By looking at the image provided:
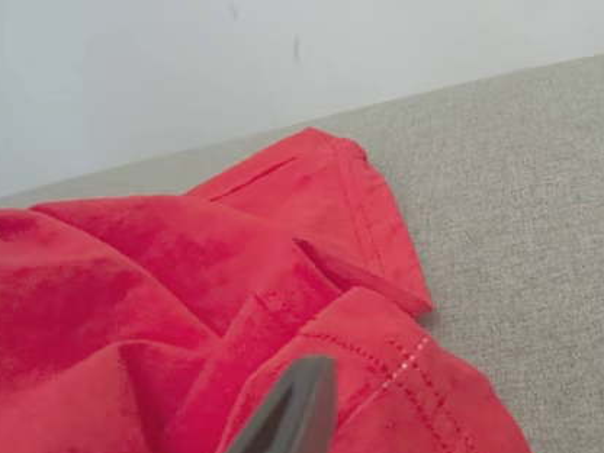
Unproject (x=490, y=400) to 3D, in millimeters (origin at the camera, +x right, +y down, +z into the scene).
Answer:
(42, 39, 157)

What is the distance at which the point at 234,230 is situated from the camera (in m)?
0.258

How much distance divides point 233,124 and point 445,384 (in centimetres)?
51.0

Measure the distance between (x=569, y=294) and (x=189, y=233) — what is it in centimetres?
13.0

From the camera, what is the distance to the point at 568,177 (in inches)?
10.32

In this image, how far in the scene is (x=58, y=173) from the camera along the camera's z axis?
0.700 m

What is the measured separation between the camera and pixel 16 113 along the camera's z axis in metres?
0.681

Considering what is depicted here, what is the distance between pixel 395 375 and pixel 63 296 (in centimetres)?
10.7

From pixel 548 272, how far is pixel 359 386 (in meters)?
0.096

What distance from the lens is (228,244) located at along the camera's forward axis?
255 mm

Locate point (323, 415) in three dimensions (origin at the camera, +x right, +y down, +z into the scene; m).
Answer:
(0.003, 0.027, 0.102)

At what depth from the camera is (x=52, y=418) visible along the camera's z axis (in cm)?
18.3

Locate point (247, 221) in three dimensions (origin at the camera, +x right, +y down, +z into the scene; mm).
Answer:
(-17, -1, 261)

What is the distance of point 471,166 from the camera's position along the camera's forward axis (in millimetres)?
298

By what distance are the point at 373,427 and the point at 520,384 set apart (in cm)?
5.6

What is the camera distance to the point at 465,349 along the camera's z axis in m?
0.202

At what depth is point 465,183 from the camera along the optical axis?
0.288m
